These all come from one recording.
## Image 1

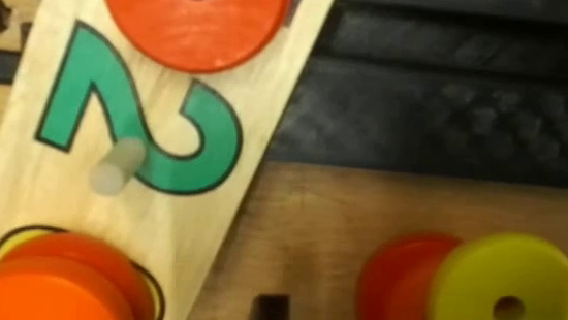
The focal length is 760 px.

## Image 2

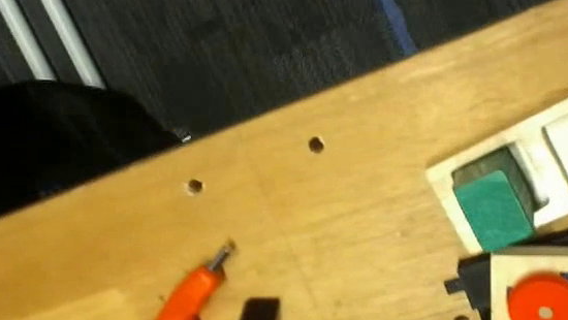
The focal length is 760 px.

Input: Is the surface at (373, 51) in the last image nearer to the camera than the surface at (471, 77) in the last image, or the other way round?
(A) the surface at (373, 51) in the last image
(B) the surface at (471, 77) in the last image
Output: B
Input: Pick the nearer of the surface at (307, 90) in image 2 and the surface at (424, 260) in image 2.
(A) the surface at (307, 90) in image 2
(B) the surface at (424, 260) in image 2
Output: B
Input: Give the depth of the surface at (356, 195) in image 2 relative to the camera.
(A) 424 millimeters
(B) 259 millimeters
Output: A
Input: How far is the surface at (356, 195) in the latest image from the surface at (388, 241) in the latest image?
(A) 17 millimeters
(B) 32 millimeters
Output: B
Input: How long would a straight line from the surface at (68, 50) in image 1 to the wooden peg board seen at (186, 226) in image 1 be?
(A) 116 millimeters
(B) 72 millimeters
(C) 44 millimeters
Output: C
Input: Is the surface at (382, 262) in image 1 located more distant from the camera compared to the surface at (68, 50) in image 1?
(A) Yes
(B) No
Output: A
